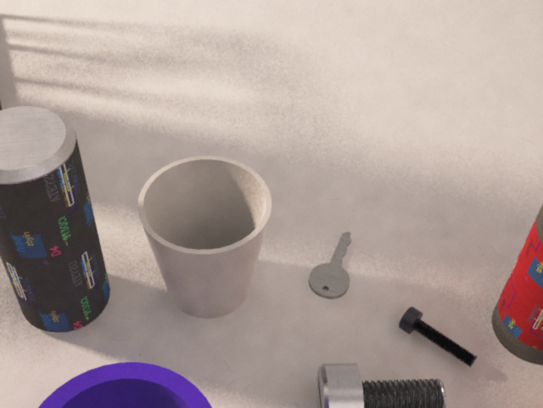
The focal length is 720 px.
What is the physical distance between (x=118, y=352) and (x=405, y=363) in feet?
0.549

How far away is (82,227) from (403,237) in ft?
0.712

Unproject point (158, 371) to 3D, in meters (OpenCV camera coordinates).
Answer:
(-0.056, 0.083, 0.355)

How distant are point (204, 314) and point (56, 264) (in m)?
0.097

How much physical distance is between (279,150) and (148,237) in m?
0.177

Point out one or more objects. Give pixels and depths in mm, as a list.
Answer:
- can (48, 223): 351 mm
- key (332, 273): 456 mm

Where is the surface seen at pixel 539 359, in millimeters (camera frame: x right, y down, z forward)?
(156, 90, 416)

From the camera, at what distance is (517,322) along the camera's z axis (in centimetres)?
40.6

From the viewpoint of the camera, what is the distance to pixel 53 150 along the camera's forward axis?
33.5cm

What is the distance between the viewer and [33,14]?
2.118ft

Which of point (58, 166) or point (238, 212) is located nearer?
point (58, 166)

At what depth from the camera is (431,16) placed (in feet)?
2.183

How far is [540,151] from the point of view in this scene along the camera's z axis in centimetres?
54.5

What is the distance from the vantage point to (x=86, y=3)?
660 millimetres

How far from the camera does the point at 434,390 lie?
0.376 m

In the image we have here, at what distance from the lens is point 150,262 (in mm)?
461

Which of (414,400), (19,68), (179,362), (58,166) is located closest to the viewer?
(58,166)

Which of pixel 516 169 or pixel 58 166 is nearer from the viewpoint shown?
pixel 58 166
